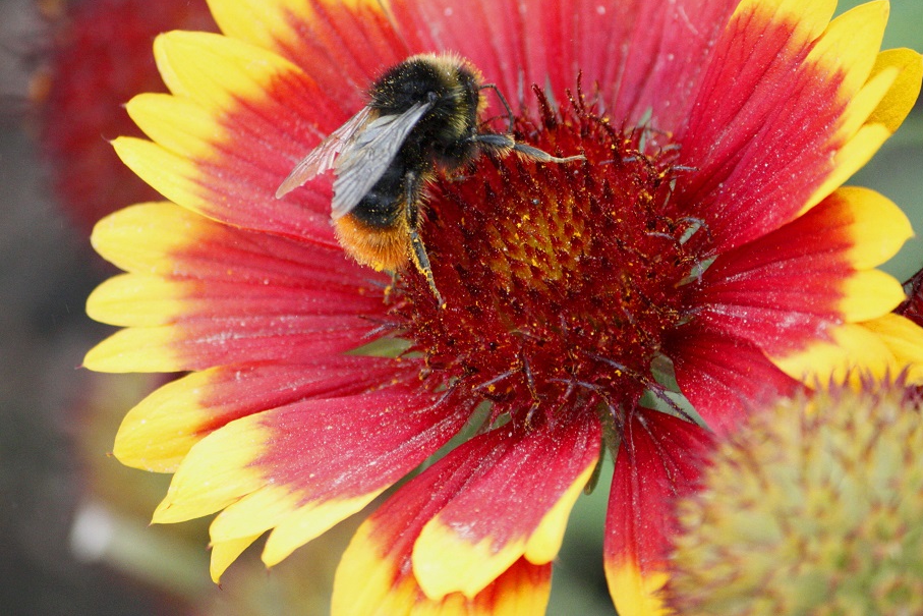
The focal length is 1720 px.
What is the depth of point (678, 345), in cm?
13.2
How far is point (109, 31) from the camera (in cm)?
18.4
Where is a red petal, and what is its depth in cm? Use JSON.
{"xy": [486, 507], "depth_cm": 12.2}
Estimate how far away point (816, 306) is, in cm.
11.9
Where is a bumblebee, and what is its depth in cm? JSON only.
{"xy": [404, 155], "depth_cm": 13.9}
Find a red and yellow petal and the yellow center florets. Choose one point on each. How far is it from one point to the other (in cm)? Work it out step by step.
Red and yellow petal: pixel (305, 463), depth ≈ 12.9 cm
Yellow center florets: pixel (554, 276), depth ≈ 13.5 cm
Offset across the image ≈ 2.3 cm
Depth offset = 13.5 - 12.9 = 0.6 cm
Straight-line distance = √(offset across the image² + depth offset²) = √(2.3² + 0.6²) = 2.4 cm
